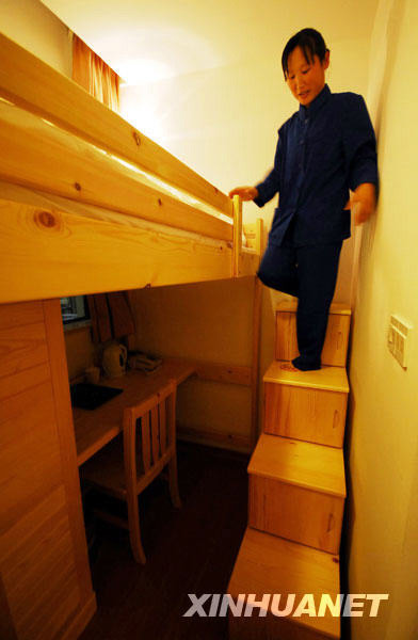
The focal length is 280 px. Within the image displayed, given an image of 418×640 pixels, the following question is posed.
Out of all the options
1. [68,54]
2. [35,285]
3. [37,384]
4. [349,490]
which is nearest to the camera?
[35,285]

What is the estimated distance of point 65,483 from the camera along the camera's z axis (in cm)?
99

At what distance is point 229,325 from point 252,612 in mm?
1506

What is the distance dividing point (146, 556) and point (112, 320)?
143cm

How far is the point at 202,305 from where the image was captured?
2.16 meters

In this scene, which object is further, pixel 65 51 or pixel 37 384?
pixel 65 51

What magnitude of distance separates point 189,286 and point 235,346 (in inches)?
22.8

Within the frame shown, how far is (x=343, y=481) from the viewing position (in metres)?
1.03

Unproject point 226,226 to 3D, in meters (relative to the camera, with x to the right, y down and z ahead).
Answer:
(0.08, -0.41, 1.22)

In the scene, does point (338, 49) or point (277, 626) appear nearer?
point (277, 626)

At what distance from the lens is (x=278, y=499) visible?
43.1 inches

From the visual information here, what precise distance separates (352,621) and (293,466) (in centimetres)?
47

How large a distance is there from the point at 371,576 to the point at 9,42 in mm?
1330

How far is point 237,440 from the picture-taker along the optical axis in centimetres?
215

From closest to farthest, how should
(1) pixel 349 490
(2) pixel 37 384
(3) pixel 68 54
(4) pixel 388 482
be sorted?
(4) pixel 388 482 → (2) pixel 37 384 → (1) pixel 349 490 → (3) pixel 68 54

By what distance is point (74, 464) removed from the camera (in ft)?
3.34

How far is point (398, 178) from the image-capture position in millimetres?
742

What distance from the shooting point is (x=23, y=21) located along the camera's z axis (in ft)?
5.05

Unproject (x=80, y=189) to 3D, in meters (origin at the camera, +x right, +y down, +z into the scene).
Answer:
(-0.23, -0.24, 0.50)

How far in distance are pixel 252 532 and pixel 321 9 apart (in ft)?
8.16

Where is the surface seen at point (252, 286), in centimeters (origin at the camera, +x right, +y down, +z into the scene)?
(32, -25, 203)

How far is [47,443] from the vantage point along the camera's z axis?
3.01ft

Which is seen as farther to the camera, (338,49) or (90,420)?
(338,49)
